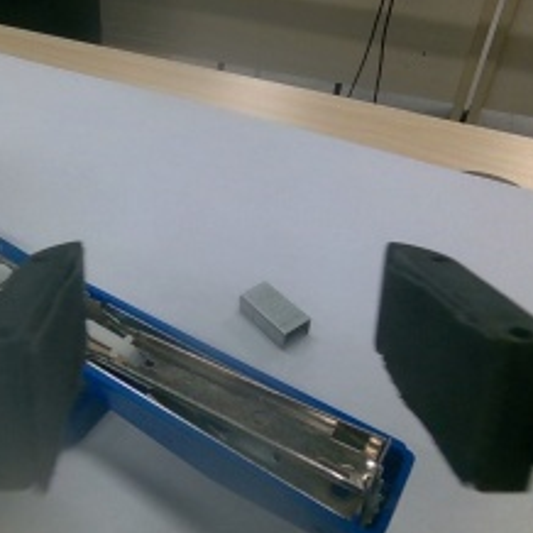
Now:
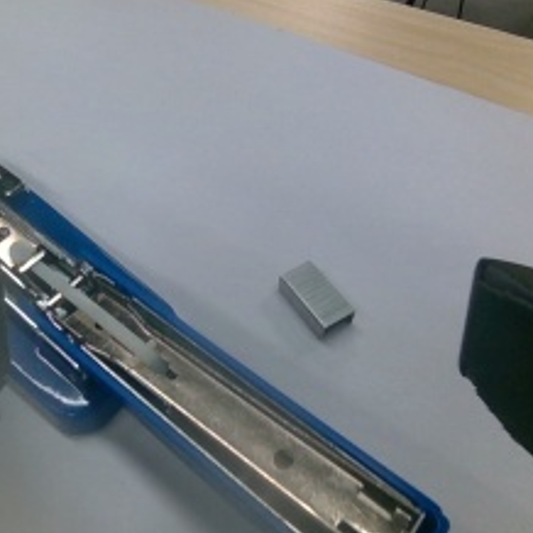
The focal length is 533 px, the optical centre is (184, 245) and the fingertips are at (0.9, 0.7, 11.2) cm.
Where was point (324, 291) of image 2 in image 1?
[281, 304]
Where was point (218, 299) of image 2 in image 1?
[185, 322]
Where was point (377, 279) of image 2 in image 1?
[327, 296]
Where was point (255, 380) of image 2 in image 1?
[229, 360]
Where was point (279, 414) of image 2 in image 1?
[253, 381]
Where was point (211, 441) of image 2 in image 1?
[193, 411]
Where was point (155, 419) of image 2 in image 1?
[140, 402]
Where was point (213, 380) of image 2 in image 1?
[189, 363]
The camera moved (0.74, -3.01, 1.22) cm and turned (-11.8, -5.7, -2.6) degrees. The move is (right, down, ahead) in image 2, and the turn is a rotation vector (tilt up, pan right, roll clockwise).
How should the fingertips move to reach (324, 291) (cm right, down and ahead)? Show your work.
Match in image 1: (281, 304)
Lens distortion: small
Corrected for the turn = (281, 304) rotated by (11.8, 5.7, 2.6) degrees = (336, 200)
Shift in y = 200 − 291 = -91 px
Pixels from centre = 200 − 245 = -45 px
Depth = (focal length × move down − pixels from centre × move ahead) ÷ shift = (533 × (-3.01) − (-45) × 1.22) ÷ (-91) = (-1604.33 − (-54.9)) ÷ (-91) = -1549.43 ÷ (-91) = 17.0 cm
Right of the camera = (x − centre x) × depth ÷ focal length = (324 − 184) × 17.0 ÷ 533 = 4.5 cm
Down from the camera = (y − centre y) × depth ÷ focal length = (291 − 245) × 17.0 ÷ 533 = 1.5 cm
From the fingertips = (right, down, depth) − fingertips = (4.5, 1.5, 17.0) − (0.9, 0.7, 11.2) = (3.6, 0.8, 5.8) cm
Would closing now pinch that exact spot? no
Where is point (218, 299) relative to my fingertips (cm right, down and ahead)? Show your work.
Match in image 1: (185, 322)
Lens distortion: small
Corrected for the turn = (185, 322) rotated by (11.8, 5.7, 2.6) degrees = (237, 213)
Shift in y = 213 − 299 = -86 px
Pixels from centre = 213 − 245 = -32 px
Depth = (focal length × move down − pixels from centre × move ahead) ÷ shift = (533 × (-3.01) − (-32) × 1.22) ÷ (-86) = (-1604.33 − (-39.04)) ÷ (-86) = -1565.29 ÷ (-86) = 18.2 cm
Right of the camera = (x − centre x) × depth ÷ focal length = (218 − 184) × 18.2 ÷ 533 = 1.2 cm
Down from the camera = (y − centre y) × depth ÷ focal length = (299 − 245) × 18.2 ÷ 533 = 1.8 cm
From the fingertips = (right, down, depth) − fingertips = (1.2, 1.8, 18.2) − (0.9, 0.7, 11.2) = (0.3, 1.1, 7.0) cm
Would closing now pinch that exact spot? no
